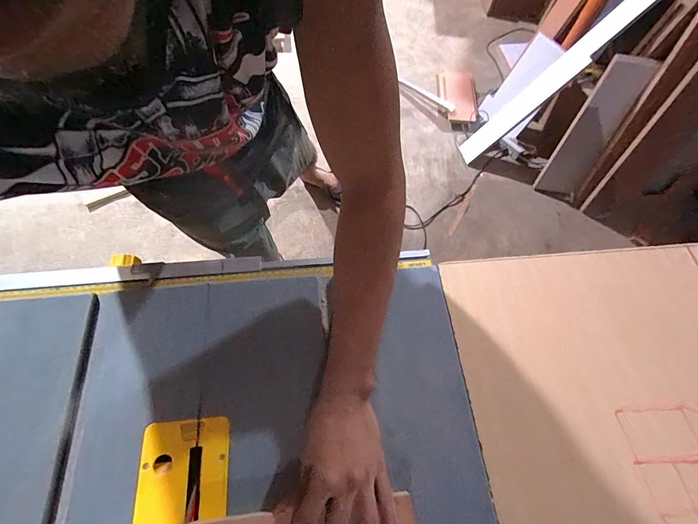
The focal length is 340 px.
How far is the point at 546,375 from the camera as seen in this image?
43.0 cm

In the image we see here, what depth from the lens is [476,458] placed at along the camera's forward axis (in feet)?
1.285

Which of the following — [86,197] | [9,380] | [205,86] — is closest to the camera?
[205,86]

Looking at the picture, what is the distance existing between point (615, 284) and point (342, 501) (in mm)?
477

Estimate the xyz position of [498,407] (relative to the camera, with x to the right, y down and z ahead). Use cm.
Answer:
(18.2, 17.6, 41.2)

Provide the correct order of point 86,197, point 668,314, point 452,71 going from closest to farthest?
point 668,314 < point 86,197 < point 452,71

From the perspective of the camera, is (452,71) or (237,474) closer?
(237,474)

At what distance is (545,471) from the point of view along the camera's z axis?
0.387 m

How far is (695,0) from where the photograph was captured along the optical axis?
3.028ft

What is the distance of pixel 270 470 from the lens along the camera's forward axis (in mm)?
374

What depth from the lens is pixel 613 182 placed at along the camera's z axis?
1398 mm

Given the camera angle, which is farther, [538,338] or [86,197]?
[86,197]

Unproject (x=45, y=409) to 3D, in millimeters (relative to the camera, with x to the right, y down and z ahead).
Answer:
(-357, 174, 399)

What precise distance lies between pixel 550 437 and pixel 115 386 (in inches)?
20.54

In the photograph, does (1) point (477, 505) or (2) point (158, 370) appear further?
(2) point (158, 370)

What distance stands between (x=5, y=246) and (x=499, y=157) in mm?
1964

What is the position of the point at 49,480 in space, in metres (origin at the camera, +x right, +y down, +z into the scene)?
(-0.327, 0.238, 0.371)

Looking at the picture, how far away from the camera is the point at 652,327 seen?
1.532ft

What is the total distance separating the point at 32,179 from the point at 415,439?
43.2cm

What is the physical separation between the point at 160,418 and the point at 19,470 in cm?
14.9

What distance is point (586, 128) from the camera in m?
1.253

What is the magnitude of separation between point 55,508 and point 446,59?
2.051m

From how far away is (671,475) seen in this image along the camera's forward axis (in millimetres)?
388
